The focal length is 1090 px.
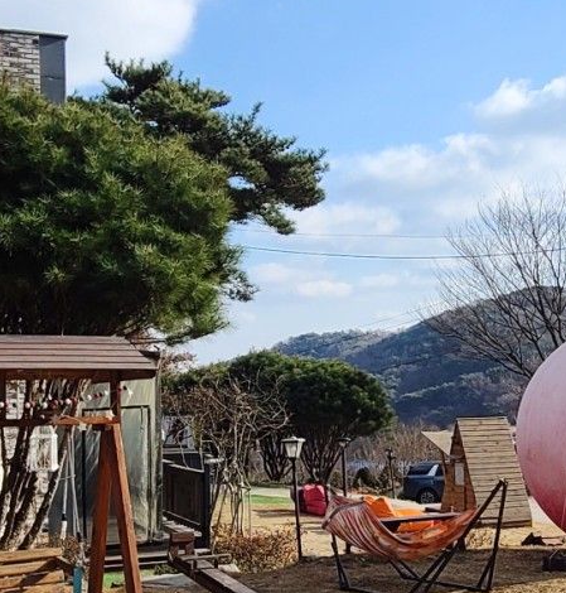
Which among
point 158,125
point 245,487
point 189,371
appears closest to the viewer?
point 245,487

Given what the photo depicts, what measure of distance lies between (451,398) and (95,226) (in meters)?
66.7

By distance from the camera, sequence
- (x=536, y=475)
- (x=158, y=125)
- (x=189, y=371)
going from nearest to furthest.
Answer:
(x=536, y=475), (x=158, y=125), (x=189, y=371)

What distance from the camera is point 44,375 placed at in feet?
27.2

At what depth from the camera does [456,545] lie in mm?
11320

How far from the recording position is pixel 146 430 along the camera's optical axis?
15.1 metres

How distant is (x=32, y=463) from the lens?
12.3 m

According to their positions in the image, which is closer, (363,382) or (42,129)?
(42,129)

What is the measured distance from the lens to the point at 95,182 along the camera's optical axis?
10.8 meters

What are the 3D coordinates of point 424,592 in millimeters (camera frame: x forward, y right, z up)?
(10984, 1418, -2971)

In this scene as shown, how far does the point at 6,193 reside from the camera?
34.8 feet

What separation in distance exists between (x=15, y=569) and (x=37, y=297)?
293 cm

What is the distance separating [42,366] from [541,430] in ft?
22.9

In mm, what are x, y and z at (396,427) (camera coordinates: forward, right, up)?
(36851, 3823, -4400)

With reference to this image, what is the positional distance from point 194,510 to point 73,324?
13.6 feet

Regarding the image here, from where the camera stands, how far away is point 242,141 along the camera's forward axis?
84.0ft

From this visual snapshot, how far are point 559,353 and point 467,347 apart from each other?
1656 centimetres

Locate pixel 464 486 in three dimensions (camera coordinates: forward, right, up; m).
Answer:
(18.05, 2.99, -3.13)

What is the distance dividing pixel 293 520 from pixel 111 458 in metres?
12.0

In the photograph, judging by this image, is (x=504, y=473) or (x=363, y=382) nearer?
(x=504, y=473)

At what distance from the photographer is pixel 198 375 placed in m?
31.2

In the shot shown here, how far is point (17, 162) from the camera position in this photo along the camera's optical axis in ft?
34.9
